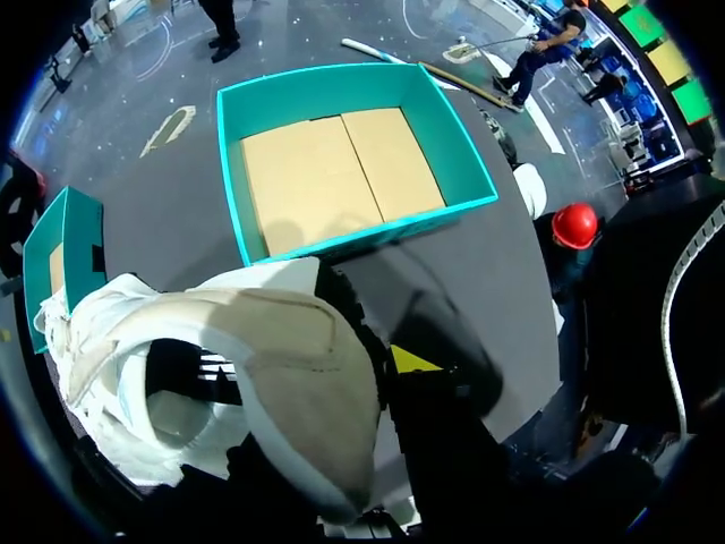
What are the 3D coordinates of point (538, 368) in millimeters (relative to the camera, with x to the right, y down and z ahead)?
(477, 294, 483)

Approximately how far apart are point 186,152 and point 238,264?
0.282 m

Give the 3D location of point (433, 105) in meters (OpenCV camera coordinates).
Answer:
(0.127, -0.289, 0.365)

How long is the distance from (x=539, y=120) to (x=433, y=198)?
2799 mm

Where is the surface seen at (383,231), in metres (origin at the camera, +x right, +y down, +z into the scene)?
(0.022, -0.036, 0.287)

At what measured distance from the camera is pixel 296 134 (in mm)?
404

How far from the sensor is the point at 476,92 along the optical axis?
1.647 meters

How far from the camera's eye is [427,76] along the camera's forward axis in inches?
13.20

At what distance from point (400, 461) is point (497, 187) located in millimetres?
673

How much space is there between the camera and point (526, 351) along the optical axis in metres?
0.475

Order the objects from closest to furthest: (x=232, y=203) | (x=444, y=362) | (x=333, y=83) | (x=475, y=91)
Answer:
1. (x=232, y=203)
2. (x=333, y=83)
3. (x=444, y=362)
4. (x=475, y=91)

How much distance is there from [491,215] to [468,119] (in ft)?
0.926

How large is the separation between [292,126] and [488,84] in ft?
8.220

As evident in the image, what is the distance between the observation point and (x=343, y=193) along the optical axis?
0.410 metres

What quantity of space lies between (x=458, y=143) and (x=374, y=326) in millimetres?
349

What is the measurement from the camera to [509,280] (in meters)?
0.480

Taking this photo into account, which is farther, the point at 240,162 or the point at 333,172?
the point at 333,172

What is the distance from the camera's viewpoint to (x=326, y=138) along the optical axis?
1.366 ft

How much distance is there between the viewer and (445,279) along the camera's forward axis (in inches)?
17.40

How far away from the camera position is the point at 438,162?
16.75 inches

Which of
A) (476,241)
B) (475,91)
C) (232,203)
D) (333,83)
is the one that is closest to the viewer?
(232,203)

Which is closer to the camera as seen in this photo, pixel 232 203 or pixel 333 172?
pixel 232 203
